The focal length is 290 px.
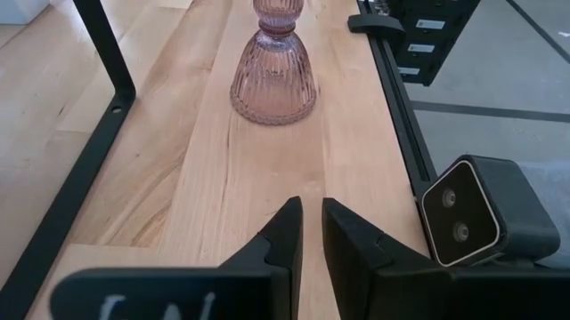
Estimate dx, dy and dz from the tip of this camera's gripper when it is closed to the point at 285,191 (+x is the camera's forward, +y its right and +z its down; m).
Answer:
(0.073, -0.011, -0.001)

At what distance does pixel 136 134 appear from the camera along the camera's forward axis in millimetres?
201

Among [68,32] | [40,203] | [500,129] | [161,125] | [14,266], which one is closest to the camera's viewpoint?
[14,266]

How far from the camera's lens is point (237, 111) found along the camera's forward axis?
0.223 metres

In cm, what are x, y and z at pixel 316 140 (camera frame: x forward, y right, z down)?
(21.1, 2.1, -1.6)

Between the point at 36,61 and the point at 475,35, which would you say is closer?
the point at 36,61

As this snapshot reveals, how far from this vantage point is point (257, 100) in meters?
0.206

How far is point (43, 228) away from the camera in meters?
0.155

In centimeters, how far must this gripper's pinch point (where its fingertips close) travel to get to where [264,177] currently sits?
8.2

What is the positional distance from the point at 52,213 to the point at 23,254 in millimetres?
23

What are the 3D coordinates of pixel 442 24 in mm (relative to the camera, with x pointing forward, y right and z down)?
(482, 261, -234)

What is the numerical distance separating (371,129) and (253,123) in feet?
0.298

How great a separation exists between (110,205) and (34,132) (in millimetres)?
89

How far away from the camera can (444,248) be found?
0.481 ft

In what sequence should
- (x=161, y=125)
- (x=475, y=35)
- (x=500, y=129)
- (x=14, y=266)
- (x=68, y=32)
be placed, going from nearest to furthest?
(x=14, y=266)
(x=161, y=125)
(x=68, y=32)
(x=500, y=129)
(x=475, y=35)

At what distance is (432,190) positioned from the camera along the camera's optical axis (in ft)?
0.529

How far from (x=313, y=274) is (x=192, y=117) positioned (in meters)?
0.140

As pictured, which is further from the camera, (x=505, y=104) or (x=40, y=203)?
(x=505, y=104)

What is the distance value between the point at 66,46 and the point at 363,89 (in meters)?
0.270

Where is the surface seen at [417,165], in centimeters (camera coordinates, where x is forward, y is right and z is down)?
(20.3, 9.2, 0.2)

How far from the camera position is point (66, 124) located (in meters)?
0.201

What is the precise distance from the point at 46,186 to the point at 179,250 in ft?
0.308

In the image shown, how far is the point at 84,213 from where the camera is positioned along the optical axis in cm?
16.2

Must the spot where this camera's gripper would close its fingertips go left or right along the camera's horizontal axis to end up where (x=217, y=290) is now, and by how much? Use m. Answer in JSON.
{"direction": "left", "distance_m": 0.019}

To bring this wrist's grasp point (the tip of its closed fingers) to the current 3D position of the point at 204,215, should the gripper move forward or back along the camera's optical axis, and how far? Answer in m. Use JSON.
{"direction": "forward", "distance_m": 0.058}

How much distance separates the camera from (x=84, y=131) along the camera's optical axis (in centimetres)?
19.9

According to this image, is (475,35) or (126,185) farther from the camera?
(475,35)
